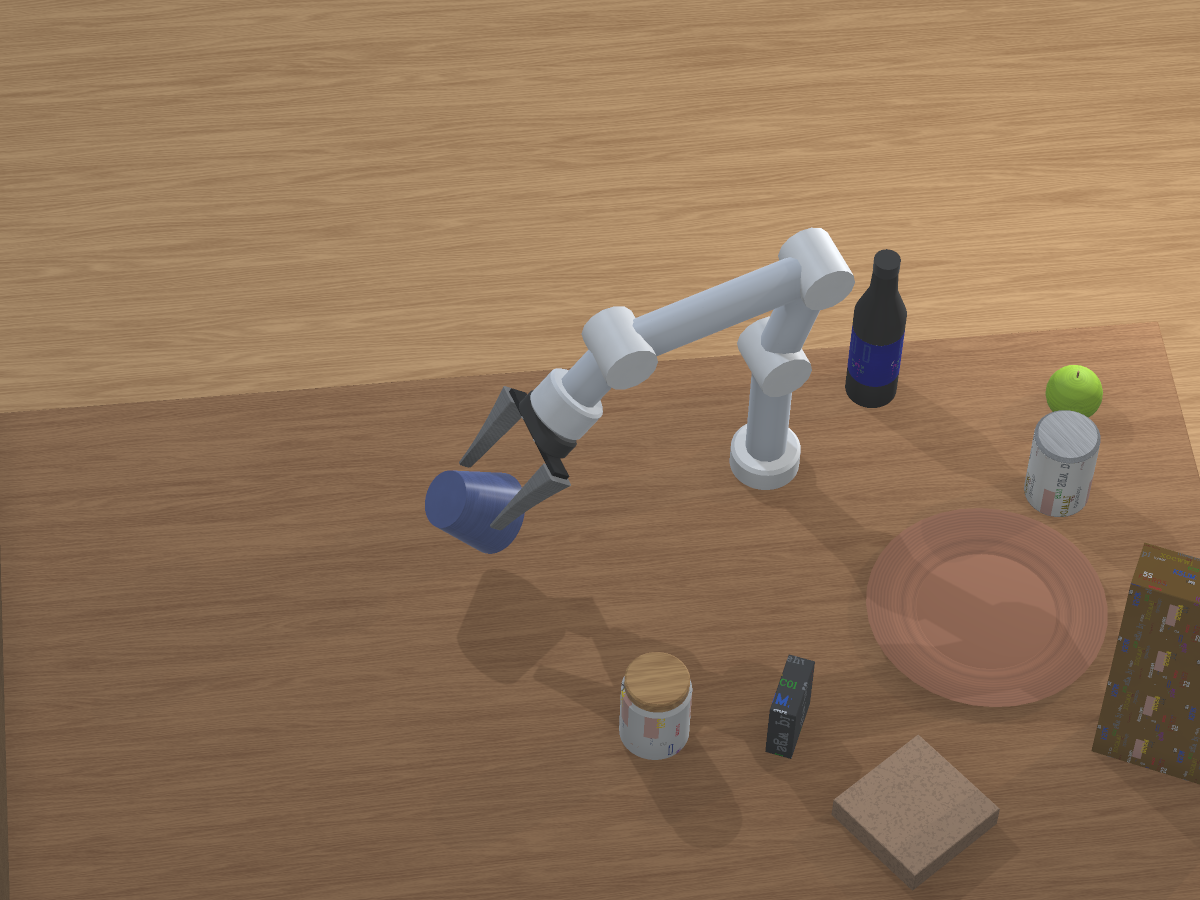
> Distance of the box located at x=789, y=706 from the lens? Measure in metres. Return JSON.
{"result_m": 3.98}
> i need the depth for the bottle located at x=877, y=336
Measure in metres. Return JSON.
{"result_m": 4.22}
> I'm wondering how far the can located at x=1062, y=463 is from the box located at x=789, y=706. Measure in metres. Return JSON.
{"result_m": 0.44}
